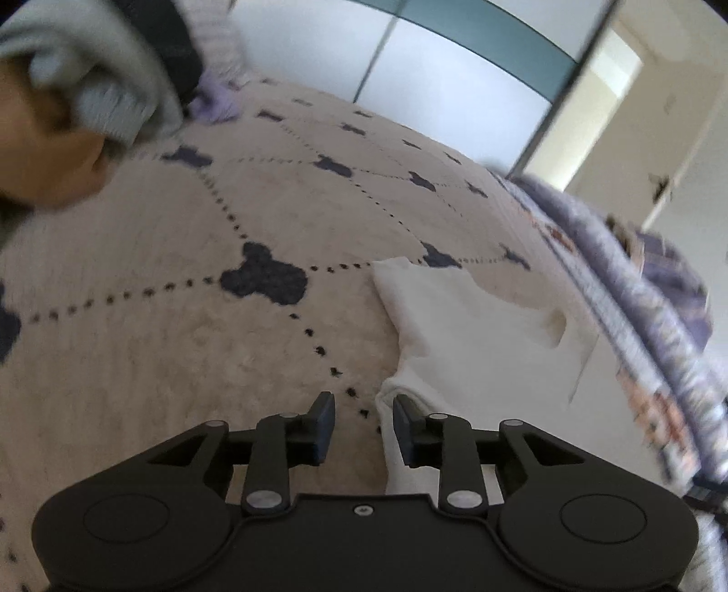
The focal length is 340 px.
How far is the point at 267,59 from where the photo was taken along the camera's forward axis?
4.077ft

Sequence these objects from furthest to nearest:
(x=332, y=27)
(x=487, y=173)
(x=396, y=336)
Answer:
(x=332, y=27) → (x=487, y=173) → (x=396, y=336)

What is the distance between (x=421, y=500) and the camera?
6.1cm

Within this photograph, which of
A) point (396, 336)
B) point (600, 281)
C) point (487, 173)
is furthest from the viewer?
point (487, 173)

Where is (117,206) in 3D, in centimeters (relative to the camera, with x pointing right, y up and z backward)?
(-20.6, 9.4, -21.6)

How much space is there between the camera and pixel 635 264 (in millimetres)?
697

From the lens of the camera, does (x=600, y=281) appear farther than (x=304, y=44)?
No

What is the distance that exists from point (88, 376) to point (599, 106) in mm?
3533

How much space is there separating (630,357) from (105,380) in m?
0.673

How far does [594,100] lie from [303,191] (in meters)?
3.422

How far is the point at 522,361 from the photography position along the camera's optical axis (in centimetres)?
27.8

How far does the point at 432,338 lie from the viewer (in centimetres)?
22.9

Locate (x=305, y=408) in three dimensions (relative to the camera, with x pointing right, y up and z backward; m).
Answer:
(-0.031, -0.046, -0.171)

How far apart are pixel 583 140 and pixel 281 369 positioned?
3229 millimetres

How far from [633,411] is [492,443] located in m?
0.395

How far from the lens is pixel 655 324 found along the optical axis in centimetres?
54.0

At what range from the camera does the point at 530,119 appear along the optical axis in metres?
1.374

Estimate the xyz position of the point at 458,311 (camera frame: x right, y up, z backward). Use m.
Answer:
(0.077, 0.007, -0.280)

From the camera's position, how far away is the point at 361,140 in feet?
2.049

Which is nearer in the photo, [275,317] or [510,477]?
[510,477]

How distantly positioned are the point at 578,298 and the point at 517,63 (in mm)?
1408

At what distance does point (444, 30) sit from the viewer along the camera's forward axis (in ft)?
3.676

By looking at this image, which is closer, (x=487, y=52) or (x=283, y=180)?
(x=283, y=180)
